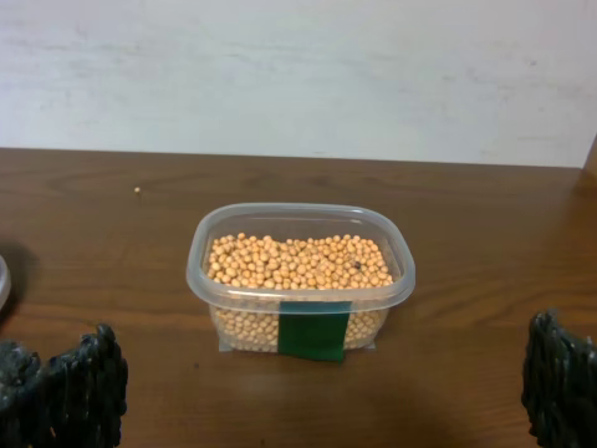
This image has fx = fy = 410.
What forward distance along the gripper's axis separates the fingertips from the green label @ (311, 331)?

143 mm along the approach axis.

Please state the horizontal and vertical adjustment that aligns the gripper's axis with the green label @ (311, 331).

You'd move 3 mm to the left and 107 mm down.

